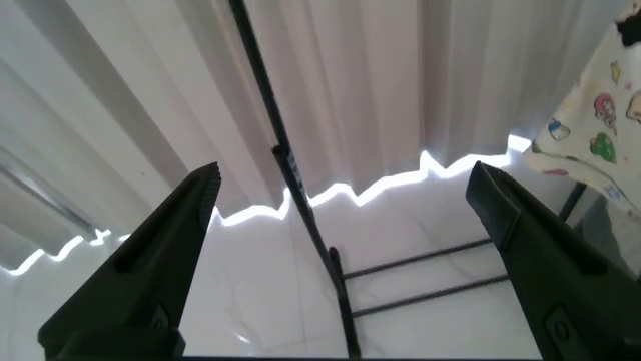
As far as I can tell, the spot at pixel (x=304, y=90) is 42.2 inches from the camera.
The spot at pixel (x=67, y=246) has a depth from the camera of 57.8 inches.
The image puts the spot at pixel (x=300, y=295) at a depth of 45.5 inches.
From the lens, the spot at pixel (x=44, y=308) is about 51.8 inches away.
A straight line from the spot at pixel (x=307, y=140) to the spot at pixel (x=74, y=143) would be 30.7 inches long.
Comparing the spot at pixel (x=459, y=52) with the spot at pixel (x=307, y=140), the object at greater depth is the spot at pixel (x=307, y=140).
